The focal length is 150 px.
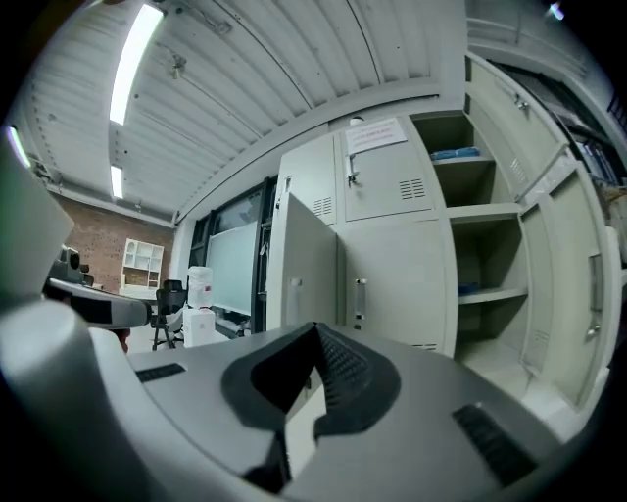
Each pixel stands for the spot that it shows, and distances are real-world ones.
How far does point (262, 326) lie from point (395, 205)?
5.945ft

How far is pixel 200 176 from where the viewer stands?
2.101 meters

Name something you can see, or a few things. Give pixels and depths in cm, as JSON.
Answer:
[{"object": "paper notice", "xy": [374, 134], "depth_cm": 45.4}]

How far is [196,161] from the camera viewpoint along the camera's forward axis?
1731 millimetres

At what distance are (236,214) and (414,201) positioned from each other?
102.23 inches

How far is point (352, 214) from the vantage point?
17.69 inches

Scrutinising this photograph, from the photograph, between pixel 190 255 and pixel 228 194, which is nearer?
pixel 228 194

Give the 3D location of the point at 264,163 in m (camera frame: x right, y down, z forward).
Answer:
(-0.670, -1.124, 1.670)

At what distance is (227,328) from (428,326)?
2.660 metres

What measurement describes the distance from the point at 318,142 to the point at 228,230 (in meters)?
2.313

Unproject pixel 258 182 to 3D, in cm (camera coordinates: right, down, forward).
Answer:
(-87.9, -103.2, 203.0)

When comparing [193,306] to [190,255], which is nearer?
[193,306]

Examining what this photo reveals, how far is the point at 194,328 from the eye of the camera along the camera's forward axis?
1168mm

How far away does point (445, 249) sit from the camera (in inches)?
12.06

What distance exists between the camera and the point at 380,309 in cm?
35.9

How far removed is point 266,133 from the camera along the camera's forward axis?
1.504 metres

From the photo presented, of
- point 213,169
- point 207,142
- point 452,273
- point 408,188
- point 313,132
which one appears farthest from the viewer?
point 213,169

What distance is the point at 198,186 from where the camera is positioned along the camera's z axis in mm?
2350
